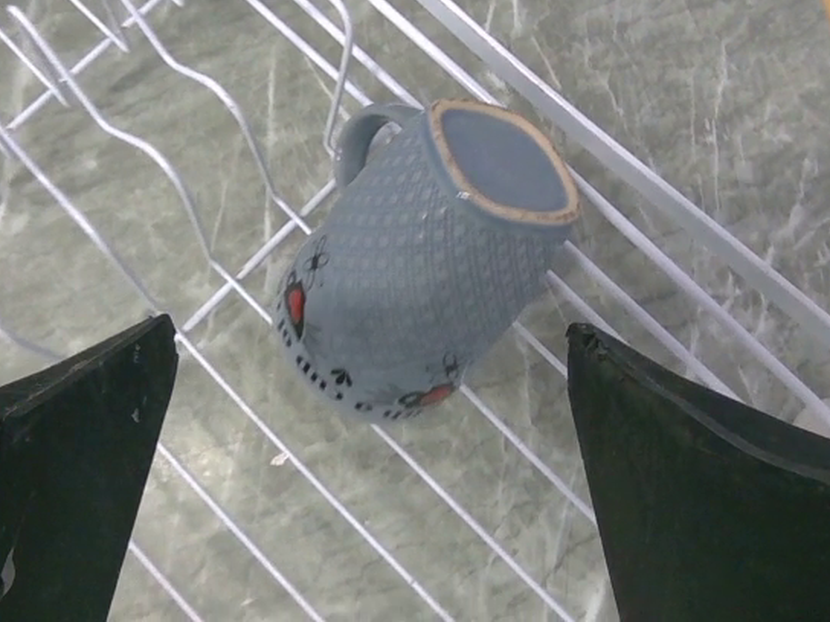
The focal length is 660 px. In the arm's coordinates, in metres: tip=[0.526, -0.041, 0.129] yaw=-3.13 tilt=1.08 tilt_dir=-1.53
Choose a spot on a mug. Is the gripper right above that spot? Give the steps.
Mug: pixel (414, 278)
Where the gripper would land: (377, 345)
Gap right in the image ≈ 0.011 m
Gap up in the image ≈ 0.016 m
Image right, in the arm's axes = (cos(yaw), sin(yaw)) = (cos(-3.13), sin(-3.13)) = (-1.000, -0.012)
Image up, in the arm's axes = (-sin(yaw), cos(yaw)) = (0.012, -1.000)
Move = gap right × image right + gap up × image up = 0.011 × (-1.000, -0.012) + 0.016 × (0.012, -1.000) = (-0.011, -0.016) m
Goal = tip + move = (0.526, -0.041) + (-0.011, -0.016) = (0.515, -0.057) m
Distance to move = √((-0.011)² + (-0.016)²) = 0.019 m
Lined up (within 0.02 m)? 0.019 < 0.02, so yes
